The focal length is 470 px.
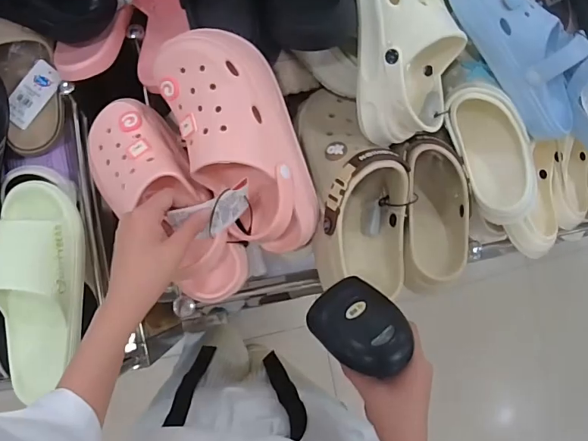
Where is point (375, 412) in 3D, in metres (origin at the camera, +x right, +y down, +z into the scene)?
(0.074, 0.160, 0.371)

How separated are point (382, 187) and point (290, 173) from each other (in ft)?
0.43

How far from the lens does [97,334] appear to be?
1.108ft

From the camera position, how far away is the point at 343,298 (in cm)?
40.0

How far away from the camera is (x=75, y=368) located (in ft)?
1.09

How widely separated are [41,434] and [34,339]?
0.664 feet

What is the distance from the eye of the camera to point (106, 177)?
48.6 centimetres

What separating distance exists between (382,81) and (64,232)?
36.8 centimetres

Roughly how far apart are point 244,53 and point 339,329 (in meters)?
0.28

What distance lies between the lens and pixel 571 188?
596 millimetres

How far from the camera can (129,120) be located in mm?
485

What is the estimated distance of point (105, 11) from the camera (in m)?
0.49

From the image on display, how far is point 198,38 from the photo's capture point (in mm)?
449

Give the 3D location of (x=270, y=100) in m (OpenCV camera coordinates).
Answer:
(-0.021, -0.122, 0.464)

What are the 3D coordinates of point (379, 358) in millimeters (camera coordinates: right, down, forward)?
(74, 114, 378)

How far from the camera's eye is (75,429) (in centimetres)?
30.3
